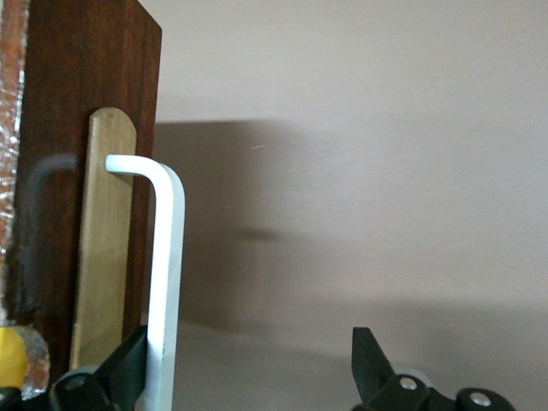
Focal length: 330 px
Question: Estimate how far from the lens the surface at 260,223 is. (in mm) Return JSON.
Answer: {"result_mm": 272}

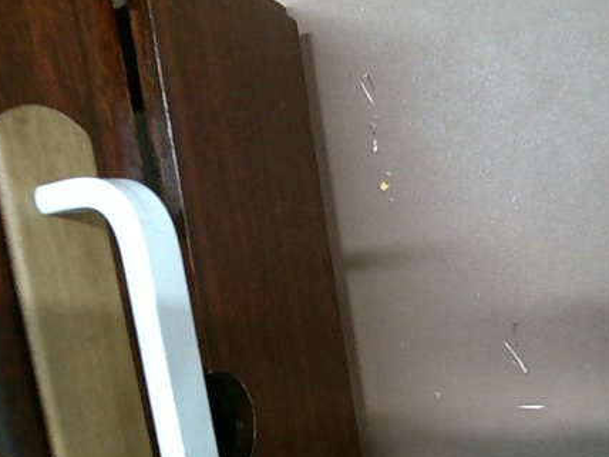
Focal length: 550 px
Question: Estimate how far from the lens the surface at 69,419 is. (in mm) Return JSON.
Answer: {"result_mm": 138}

